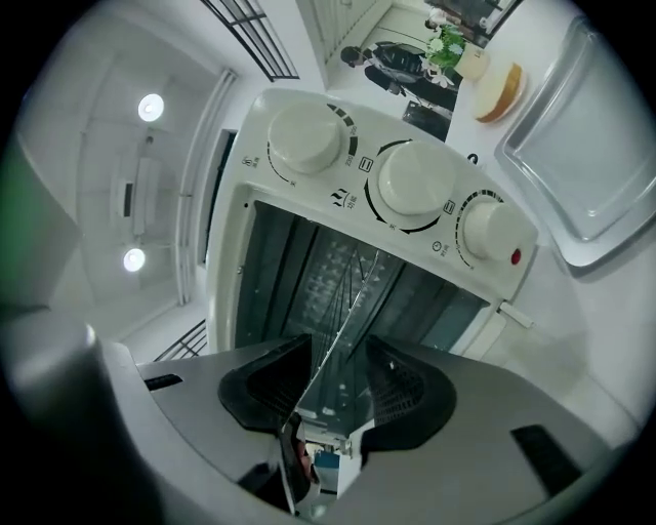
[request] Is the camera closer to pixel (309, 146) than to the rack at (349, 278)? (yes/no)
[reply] Yes.
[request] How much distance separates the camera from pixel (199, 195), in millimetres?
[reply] 2770 millimetres.
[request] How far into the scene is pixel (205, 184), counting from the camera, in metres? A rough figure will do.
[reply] 2.72 metres.
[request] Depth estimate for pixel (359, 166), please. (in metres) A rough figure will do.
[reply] 0.08 metres.
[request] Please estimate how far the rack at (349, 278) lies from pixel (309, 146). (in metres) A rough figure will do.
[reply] 0.30 metres.
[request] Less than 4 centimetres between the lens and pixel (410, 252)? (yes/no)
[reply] No.
